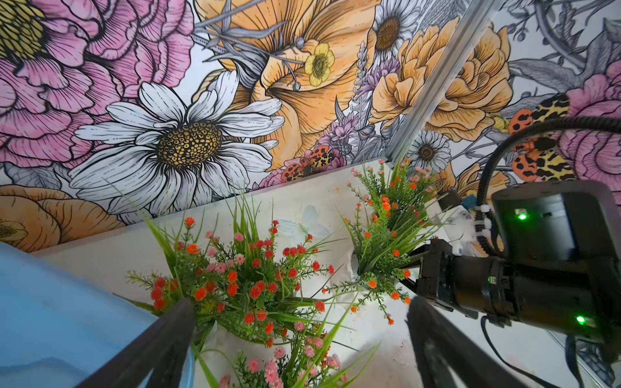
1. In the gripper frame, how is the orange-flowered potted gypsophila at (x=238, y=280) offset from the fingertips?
left by 0.064 m, then down by 0.083 m, then forward by 0.088 m
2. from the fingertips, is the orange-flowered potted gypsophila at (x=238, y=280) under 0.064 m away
no
